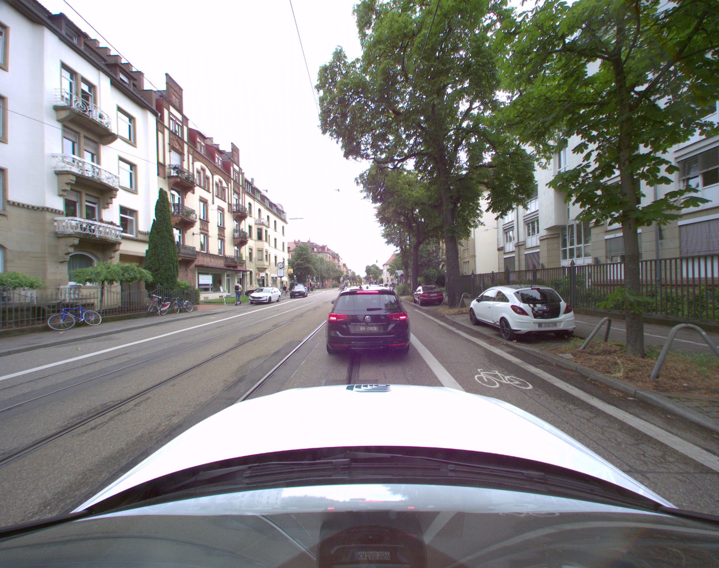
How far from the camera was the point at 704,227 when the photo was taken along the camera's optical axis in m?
11.6

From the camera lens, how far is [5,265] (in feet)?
43.1

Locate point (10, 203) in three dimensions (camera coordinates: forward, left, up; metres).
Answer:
(13.21, 17.39, 3.81)

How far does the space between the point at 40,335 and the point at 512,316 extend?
14.9 m

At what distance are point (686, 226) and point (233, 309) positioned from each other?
83.6 feet

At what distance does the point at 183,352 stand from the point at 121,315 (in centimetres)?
907

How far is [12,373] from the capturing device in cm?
508

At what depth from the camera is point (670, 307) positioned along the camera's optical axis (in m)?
8.13

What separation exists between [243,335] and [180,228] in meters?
22.9

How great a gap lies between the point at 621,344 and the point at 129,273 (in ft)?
62.4

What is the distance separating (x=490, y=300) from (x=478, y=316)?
3.84 feet

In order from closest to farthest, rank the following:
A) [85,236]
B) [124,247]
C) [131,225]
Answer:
[85,236], [124,247], [131,225]

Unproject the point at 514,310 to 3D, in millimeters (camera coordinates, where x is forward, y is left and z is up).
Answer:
(7141, -3992, -729)

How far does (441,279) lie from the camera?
137 ft

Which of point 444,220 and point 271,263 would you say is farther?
point 271,263

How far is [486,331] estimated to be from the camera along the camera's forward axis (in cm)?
864

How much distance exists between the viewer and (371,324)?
4.93 meters

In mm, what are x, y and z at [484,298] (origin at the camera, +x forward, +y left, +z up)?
(9226, -4108, -528)

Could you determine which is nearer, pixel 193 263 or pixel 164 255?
pixel 164 255

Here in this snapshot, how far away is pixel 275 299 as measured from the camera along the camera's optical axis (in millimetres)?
26180

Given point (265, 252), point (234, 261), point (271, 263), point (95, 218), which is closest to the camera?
point (95, 218)

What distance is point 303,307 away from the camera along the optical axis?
60.6 ft

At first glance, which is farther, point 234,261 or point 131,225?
point 234,261
